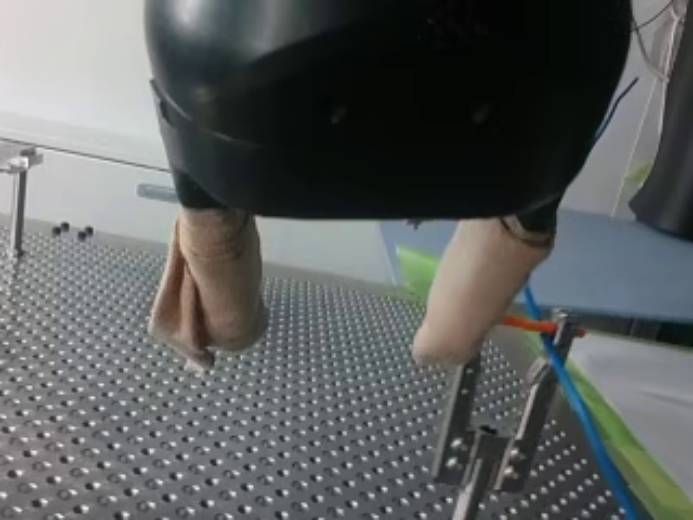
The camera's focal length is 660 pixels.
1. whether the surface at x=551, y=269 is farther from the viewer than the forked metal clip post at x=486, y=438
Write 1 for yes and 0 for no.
1
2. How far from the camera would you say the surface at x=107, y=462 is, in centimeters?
35.9 centimeters.
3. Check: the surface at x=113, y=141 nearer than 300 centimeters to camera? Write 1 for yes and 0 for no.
1
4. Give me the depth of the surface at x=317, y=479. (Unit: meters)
0.392 meters.
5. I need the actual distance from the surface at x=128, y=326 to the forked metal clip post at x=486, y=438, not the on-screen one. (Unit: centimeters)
41.1 centimeters.
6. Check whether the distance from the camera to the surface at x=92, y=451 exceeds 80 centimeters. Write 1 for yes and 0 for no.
0
